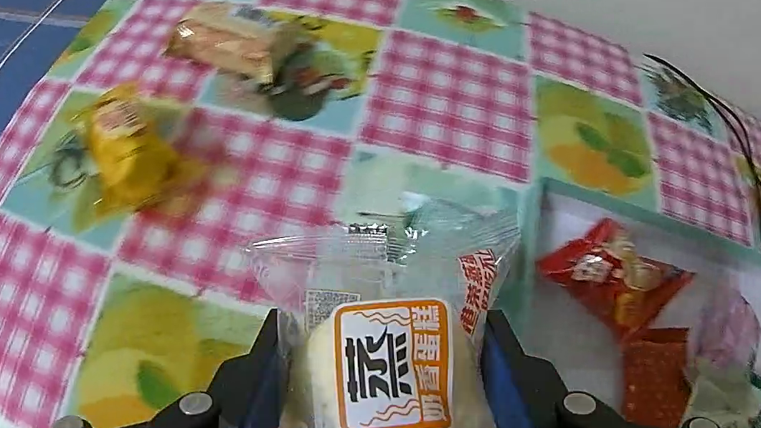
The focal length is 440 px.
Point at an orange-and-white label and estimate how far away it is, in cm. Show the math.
Location: (394, 348)
Endpoints: (336, 371), (450, 363)
Span in pixels = √((450 - 336)² + (371 - 363)²) = 114 px
Actual span ≈ 2.4 cm
Depth = focal length × actual span / span in pixels = 440 × 2.4 / 114 = 9.3 cm
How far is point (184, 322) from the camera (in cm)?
22.0
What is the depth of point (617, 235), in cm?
23.4
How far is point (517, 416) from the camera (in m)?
0.08
